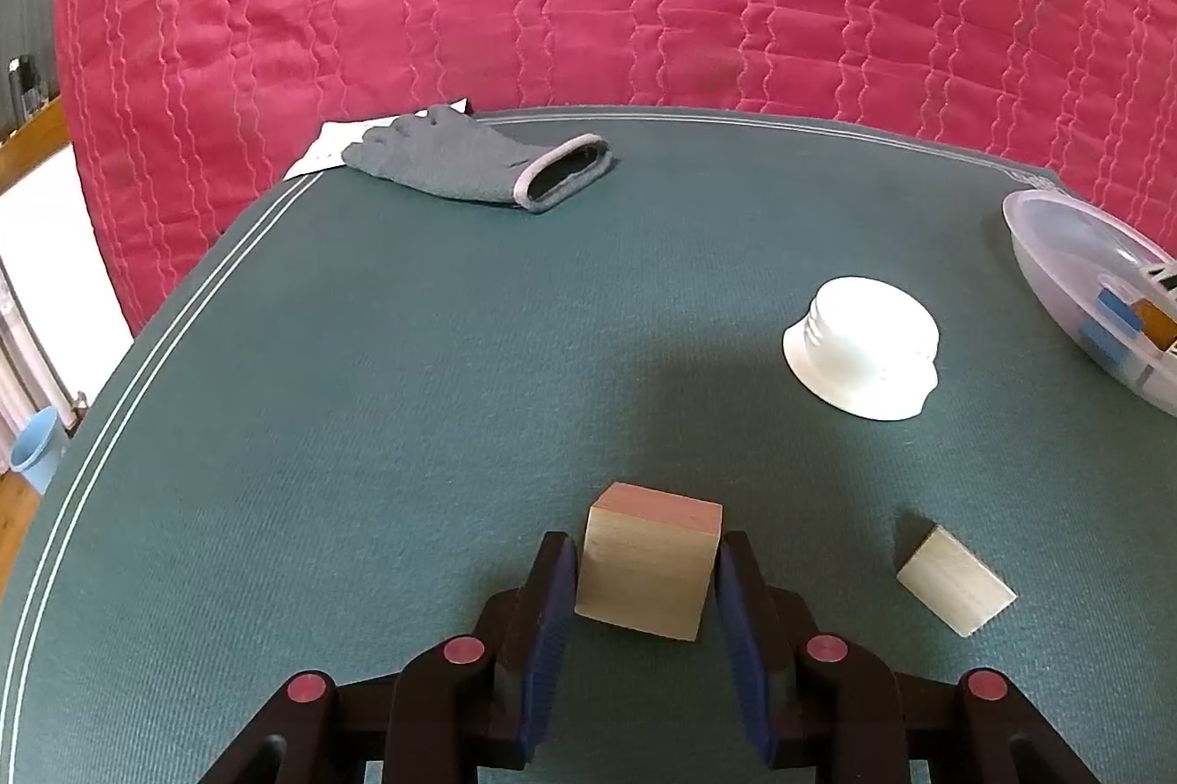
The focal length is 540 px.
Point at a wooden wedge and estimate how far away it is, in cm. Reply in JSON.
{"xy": [954, 580], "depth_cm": 12.3}
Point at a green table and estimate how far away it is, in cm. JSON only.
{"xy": [383, 402], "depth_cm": 17.6}
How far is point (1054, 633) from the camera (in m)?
0.12
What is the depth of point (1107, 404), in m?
0.19
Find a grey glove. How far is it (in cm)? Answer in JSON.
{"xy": [479, 170], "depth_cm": 28.0}
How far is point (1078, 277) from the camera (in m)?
0.27
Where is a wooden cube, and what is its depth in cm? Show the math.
Pixel: (647, 583)
Endpoints: (632, 629), (662, 491)
Apparent size = √((662 − 632)² + (629 − 491)²) = 141 px
True size ≈ 3.3 cm
Distance from the camera = focal length × true size / apparent size = 540 × 3.3 / 141 = 12.6 cm
